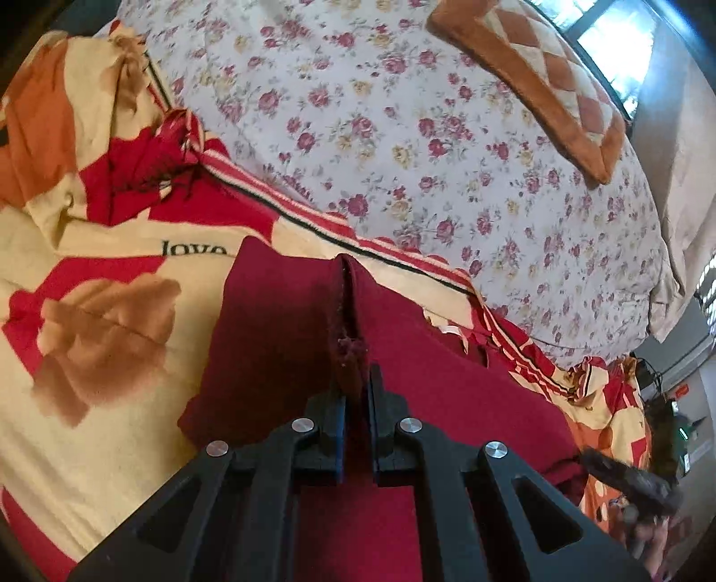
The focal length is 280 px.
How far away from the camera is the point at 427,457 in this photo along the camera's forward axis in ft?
0.225

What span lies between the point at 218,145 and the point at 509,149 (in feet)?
1.205

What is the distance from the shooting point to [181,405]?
11.1 centimetres

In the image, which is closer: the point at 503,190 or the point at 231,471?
the point at 231,471

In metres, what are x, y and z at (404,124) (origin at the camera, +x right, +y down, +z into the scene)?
(0.055, -0.209, 0.276)

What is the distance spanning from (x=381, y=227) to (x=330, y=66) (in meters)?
0.219

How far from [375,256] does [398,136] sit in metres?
0.146

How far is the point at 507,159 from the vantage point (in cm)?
30.1

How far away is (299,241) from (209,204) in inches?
3.91

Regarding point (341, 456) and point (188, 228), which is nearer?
point (341, 456)

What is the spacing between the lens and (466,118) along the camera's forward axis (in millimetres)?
275

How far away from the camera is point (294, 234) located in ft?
0.854

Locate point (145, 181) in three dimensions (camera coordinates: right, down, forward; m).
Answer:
(-0.198, -0.111, 0.182)

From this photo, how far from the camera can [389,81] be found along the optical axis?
0.849 feet

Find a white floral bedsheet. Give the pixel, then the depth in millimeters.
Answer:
(403,134), 279 millimeters

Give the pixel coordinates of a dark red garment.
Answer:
(287, 323)

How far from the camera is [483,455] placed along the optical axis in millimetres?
69

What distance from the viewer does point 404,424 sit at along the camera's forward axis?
8.2cm

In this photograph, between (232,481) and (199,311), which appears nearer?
(232,481)
